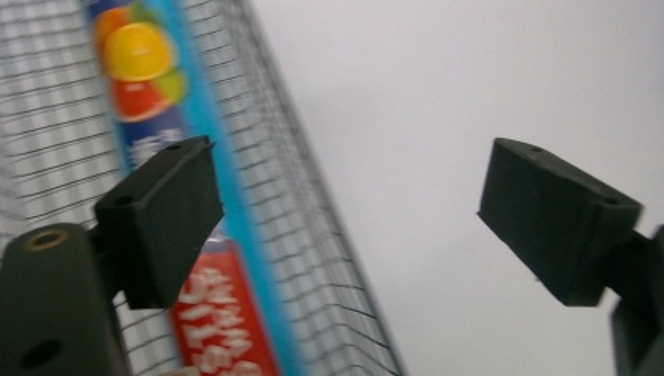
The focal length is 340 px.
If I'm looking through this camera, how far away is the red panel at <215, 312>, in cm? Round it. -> 14
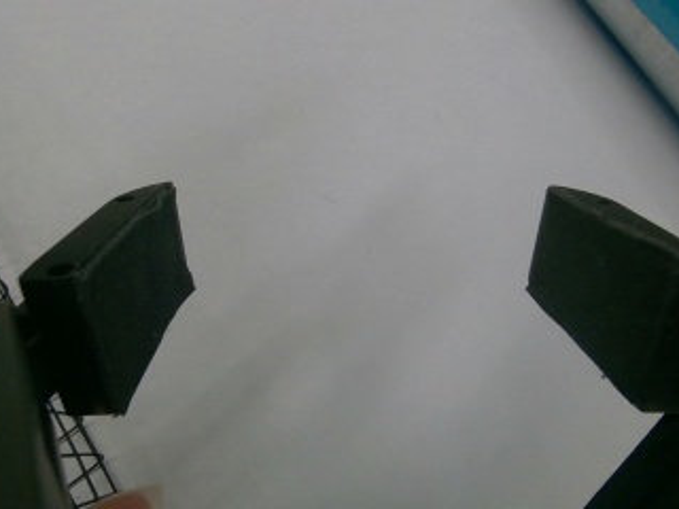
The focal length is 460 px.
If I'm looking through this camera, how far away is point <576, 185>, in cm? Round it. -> 19
